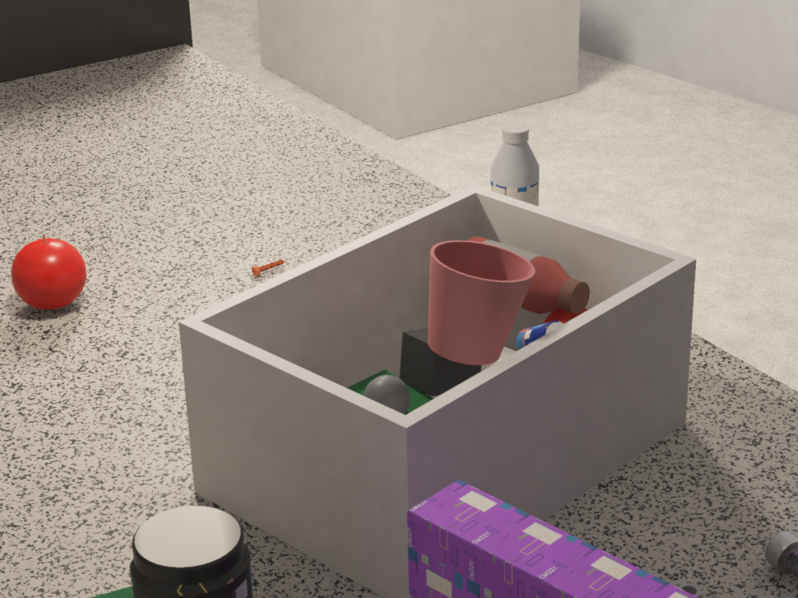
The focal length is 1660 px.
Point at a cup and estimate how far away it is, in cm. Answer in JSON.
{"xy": [473, 302], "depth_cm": 137.2}
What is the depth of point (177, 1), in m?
2.558
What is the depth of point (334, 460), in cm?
130.6
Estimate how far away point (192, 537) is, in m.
1.163
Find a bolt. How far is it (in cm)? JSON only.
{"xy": [266, 267], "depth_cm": 185.4}
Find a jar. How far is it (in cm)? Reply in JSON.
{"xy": [191, 556], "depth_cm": 114.3}
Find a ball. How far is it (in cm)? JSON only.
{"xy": [389, 392], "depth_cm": 139.8}
